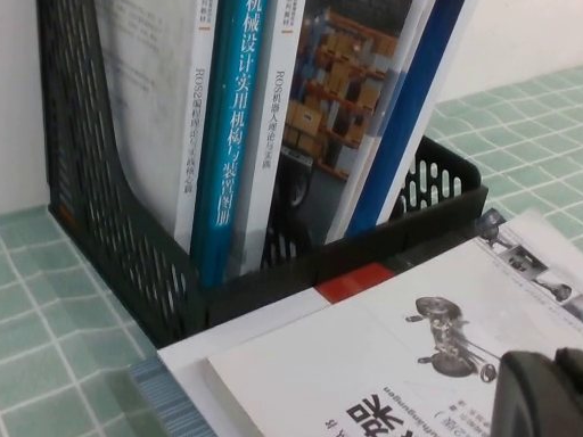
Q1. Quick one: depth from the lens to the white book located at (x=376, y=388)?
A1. 14.4 inches.

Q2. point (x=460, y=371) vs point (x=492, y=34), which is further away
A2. Point (x=492, y=34).

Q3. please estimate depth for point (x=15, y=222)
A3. 23.3 inches.

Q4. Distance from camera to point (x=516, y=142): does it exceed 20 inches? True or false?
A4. True.

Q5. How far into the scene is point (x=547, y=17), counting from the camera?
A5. 37.9 inches.

